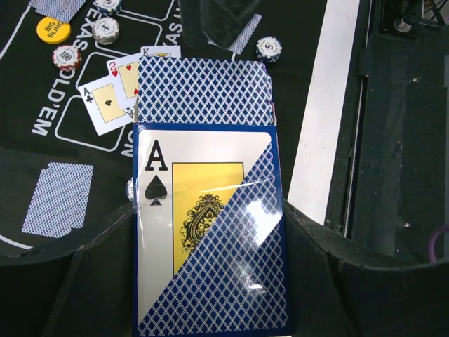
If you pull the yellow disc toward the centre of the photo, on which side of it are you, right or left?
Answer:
Right.
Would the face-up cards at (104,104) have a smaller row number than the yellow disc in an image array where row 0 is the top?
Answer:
No.
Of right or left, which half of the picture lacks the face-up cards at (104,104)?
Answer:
Right.
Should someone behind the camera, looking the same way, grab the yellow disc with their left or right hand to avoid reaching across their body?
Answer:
Left.
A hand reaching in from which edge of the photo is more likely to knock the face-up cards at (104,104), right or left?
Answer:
Left.
